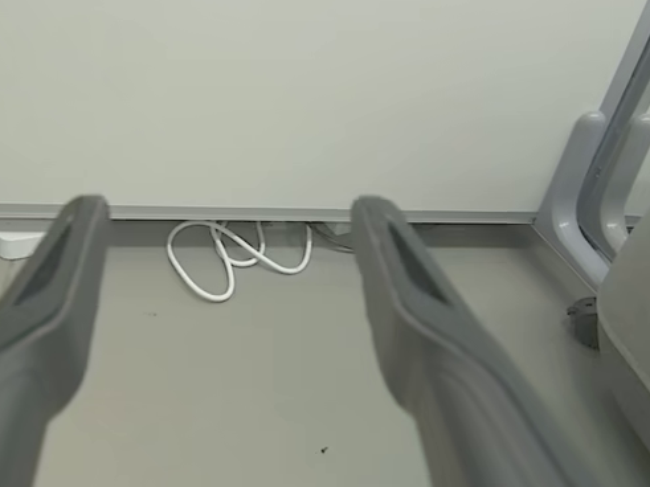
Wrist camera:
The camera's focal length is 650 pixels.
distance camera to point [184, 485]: 0.608 meters
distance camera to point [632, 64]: 0.834 meters
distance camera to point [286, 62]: 0.718 meters
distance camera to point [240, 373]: 0.722 meters
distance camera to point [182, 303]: 0.789 meters
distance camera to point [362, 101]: 0.771 meters
